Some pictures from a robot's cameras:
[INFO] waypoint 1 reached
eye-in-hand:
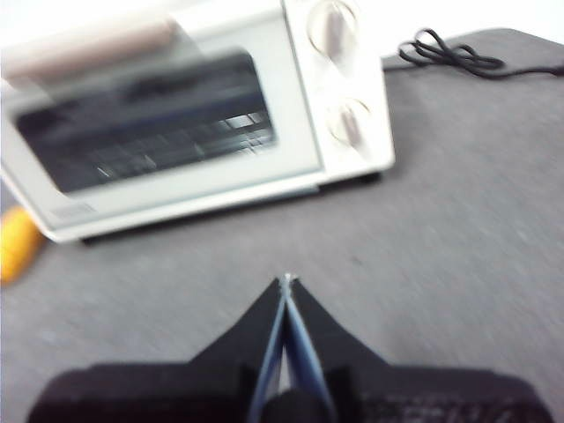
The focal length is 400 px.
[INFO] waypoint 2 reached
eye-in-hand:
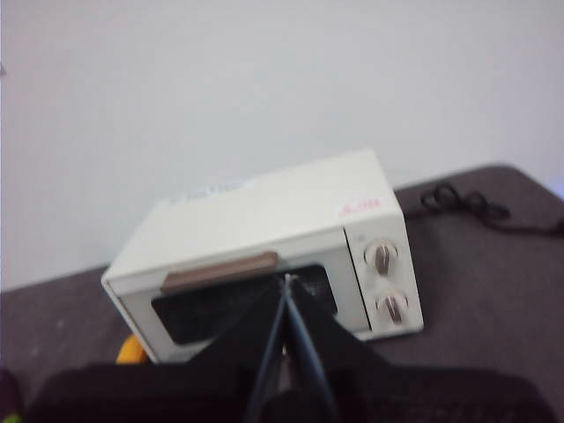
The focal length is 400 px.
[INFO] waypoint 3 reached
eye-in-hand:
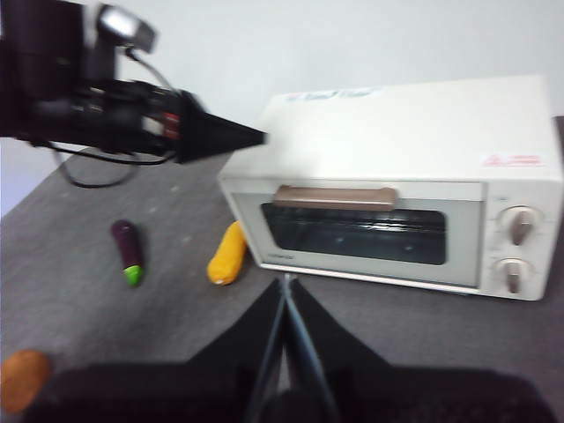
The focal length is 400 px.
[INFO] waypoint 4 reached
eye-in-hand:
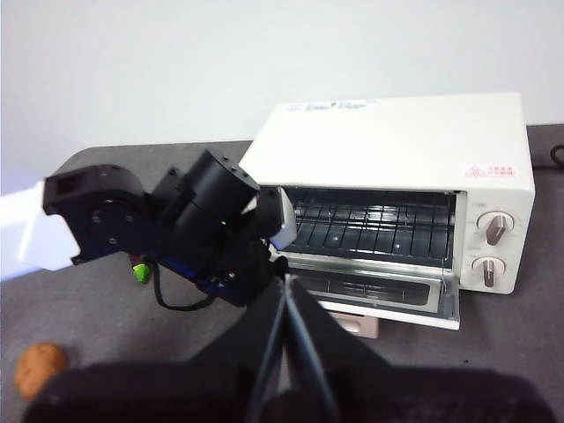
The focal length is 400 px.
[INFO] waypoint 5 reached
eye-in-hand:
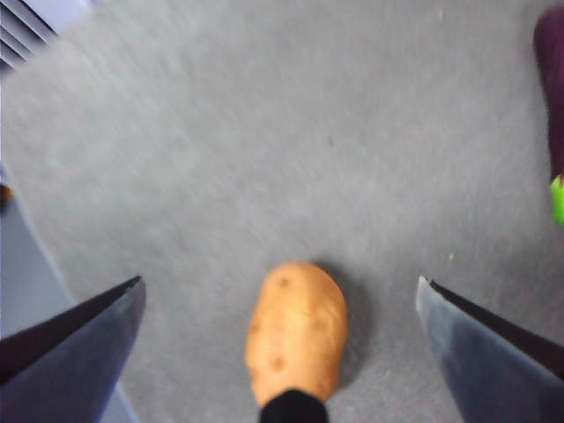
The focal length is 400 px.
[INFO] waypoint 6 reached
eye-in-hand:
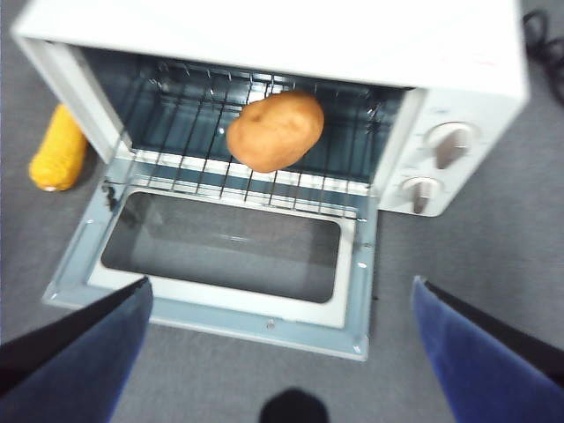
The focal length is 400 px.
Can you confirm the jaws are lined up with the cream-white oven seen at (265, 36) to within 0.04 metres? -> No
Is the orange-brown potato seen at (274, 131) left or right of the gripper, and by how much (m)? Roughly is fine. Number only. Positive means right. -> -0.01
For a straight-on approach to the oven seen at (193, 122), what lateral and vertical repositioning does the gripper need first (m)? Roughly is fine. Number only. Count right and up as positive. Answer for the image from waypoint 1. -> [-0.08, 0.02]
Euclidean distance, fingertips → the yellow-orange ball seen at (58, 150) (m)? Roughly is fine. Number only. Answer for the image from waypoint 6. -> 0.40
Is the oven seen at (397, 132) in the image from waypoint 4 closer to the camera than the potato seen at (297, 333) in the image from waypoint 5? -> No
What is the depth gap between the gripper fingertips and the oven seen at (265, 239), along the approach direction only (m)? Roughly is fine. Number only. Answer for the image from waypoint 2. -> 0.29
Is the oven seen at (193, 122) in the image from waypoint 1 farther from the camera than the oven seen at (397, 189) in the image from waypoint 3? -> No
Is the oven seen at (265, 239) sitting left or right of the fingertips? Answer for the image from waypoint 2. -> left
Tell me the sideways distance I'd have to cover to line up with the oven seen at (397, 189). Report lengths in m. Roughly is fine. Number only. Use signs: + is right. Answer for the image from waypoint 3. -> 0.11
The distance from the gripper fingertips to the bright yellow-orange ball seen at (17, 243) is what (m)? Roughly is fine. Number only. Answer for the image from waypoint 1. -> 0.41
